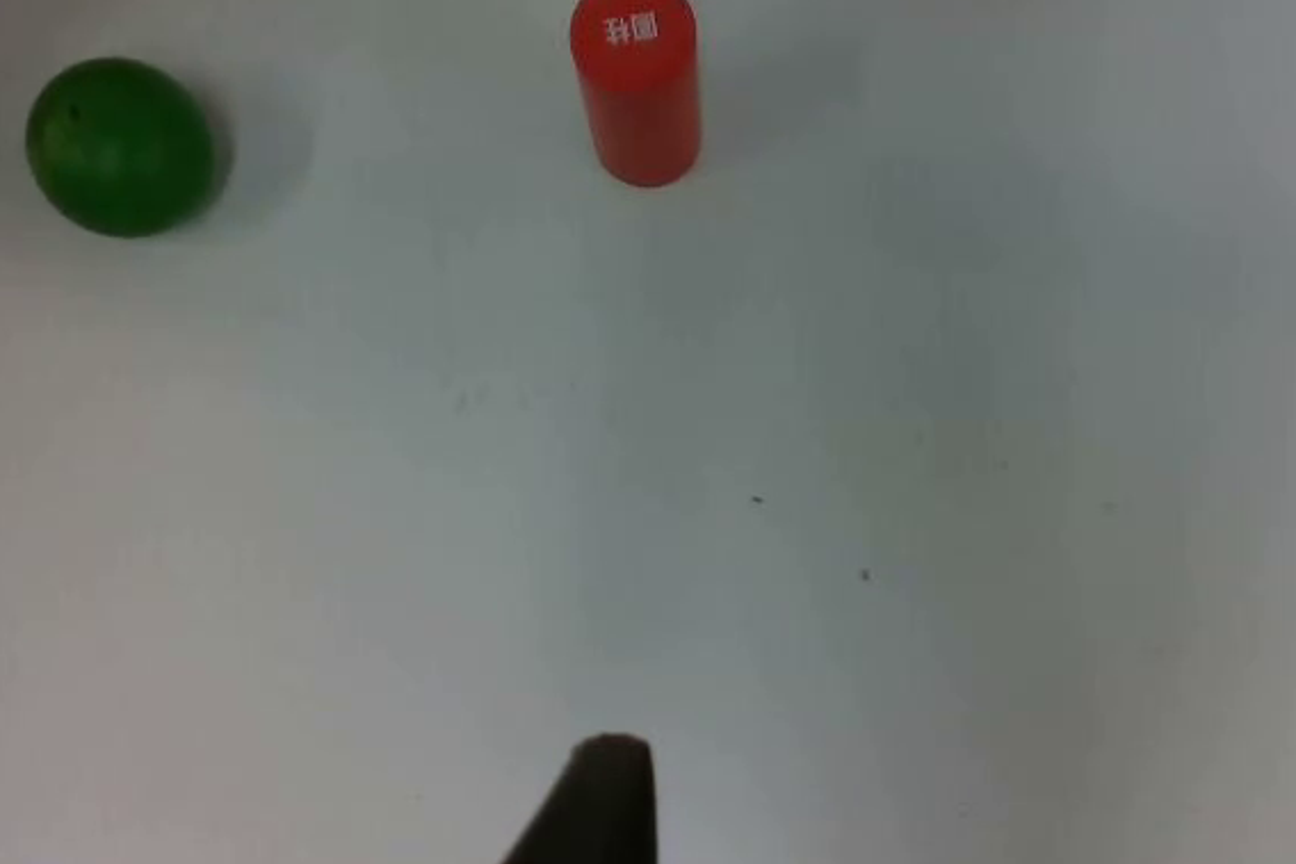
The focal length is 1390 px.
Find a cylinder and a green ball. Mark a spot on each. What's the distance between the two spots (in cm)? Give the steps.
Cylinder: at (640, 80), depth ≈ 31.9 cm
Green ball: at (117, 149), depth ≈ 33.9 cm
Offset across the image ≈ 12.8 cm
Depth offset = 33.9 - 31.9 = 2.0 cm
Straight-line distance = √(offset across the image² + depth offset²) = √(12.8² + 2.0²) = 13.0 cm
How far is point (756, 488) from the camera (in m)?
0.358
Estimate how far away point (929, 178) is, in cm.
37.5
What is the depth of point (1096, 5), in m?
0.385
